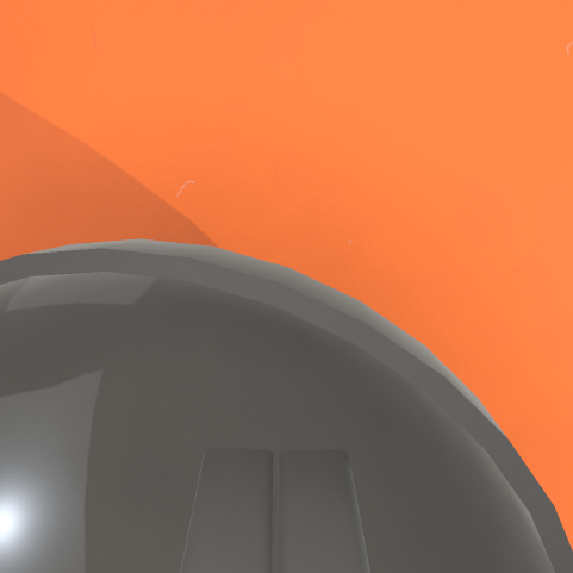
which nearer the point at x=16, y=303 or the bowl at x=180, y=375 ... The point at x=16, y=303
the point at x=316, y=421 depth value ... 4.4 in
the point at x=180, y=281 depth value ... 3.5 in
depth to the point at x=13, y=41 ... 3.7 in
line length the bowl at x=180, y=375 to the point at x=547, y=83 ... 3.9 in
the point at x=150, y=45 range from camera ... 3.6 in
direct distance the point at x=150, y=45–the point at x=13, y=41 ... 1.2 in
